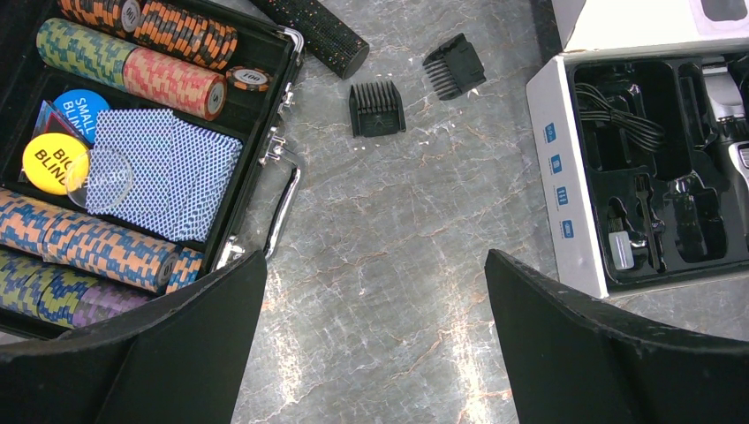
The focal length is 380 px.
(1) How wide is the square-set comb at pixel 453,66 where the fingers would close on it? Use a full sentence.
Solution: The square-set comb at pixel 453,66 is roughly 4.8 cm across.
(2) From the camera, how far is the poker chip at pixel 251,79? Use a full sentence.
Solution: The poker chip at pixel 251,79 is at a depth of 32.6 cm.
(3) Can you measure the white box at pixel 669,28 to the yellow disc at pixel 53,150? Use a full sentence.
Solution: The 3D distance between the white box at pixel 669,28 and the yellow disc at pixel 53,150 comes to 53.0 cm.
